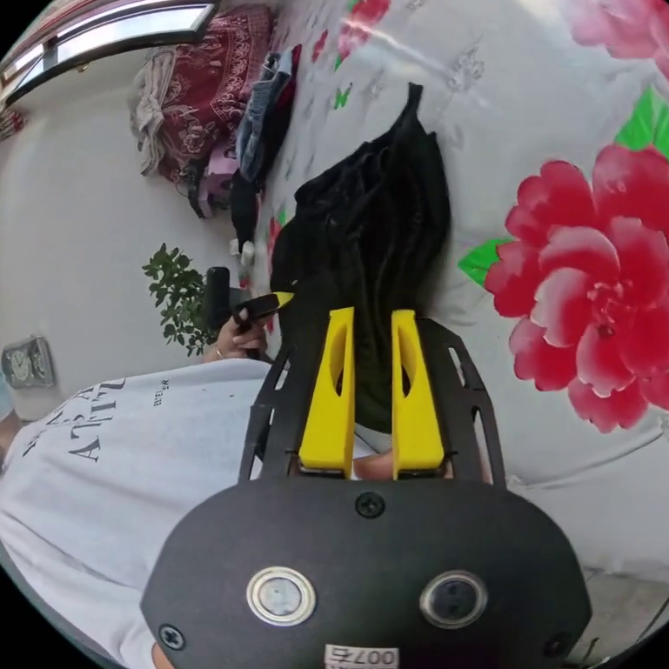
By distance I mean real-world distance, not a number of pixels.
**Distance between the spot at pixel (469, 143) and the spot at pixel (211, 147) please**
1138 millimeters

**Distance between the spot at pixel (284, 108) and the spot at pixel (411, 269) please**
555 millimeters

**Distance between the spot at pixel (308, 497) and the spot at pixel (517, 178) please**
155 millimeters

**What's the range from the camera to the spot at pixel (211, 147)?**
785 millimeters

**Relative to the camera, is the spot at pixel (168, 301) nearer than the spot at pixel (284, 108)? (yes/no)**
no

